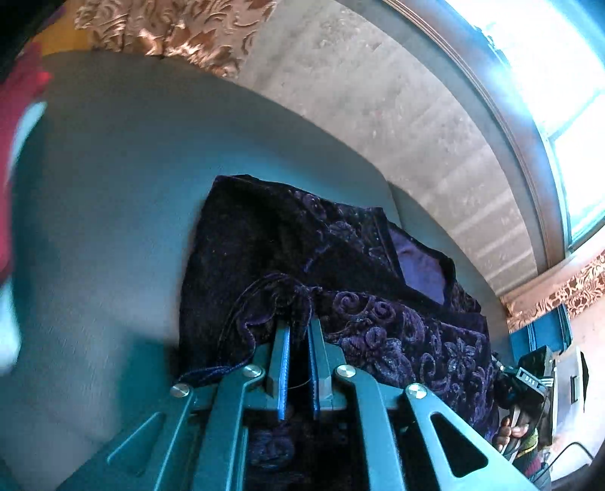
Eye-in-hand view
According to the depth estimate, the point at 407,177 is 56 cm from the camera.
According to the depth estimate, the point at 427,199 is 59 cm from the camera.
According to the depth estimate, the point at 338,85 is 42 cm from the camera.
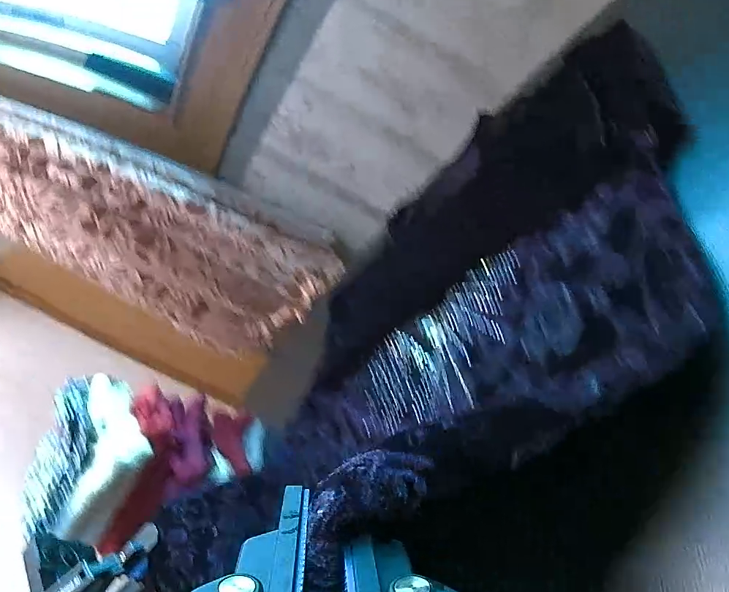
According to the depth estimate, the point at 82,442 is 47 cm from the camera.
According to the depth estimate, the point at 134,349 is 177 cm from the camera.
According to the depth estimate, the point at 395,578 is 7 cm from the camera.
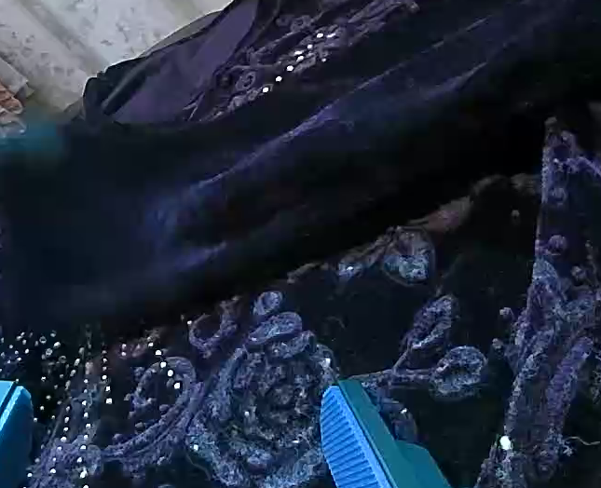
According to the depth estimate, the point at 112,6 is 60 cm from the camera.
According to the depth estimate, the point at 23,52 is 68 cm from the camera.
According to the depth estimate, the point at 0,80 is 64 cm from the camera.
